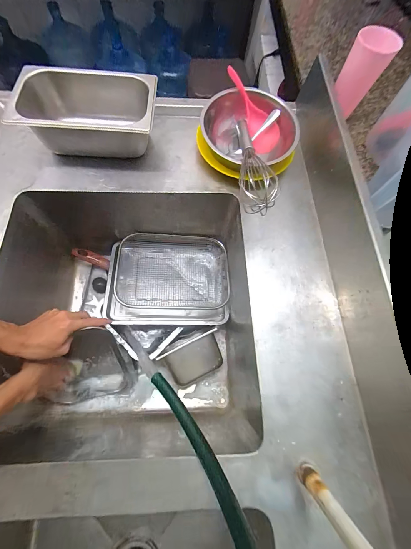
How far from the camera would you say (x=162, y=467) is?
350 millimetres

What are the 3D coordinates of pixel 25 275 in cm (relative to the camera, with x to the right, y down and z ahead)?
(-50.2, 0.1, 66.5)

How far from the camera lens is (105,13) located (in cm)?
111.1

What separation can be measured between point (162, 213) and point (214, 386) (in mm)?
476

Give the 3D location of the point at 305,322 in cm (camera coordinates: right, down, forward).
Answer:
(17.3, 8.2, 43.5)

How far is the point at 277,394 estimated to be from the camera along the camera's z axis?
39.7 centimetres

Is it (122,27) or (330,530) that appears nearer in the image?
(330,530)

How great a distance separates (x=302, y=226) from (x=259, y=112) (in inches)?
11.10

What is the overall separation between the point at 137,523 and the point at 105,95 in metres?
0.978

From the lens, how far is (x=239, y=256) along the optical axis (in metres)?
0.619

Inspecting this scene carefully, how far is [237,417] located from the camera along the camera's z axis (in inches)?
23.61

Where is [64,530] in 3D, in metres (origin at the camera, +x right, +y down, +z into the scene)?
(-0.319, 0.573, 0.566)

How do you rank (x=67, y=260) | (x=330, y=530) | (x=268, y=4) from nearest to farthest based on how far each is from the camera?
(x=330, y=530), (x=67, y=260), (x=268, y=4)

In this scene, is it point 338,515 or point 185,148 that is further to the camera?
point 185,148

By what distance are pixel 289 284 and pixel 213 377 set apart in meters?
0.367

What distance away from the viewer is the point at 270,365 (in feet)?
1.355

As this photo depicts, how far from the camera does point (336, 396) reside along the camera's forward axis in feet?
1.310

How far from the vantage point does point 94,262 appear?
0.710 metres

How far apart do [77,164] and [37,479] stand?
1.808 ft

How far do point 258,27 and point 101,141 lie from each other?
1.409 meters

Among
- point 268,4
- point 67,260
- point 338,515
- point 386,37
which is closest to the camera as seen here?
point 338,515

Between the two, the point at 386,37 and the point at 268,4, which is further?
the point at 268,4

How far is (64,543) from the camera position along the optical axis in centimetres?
56.0
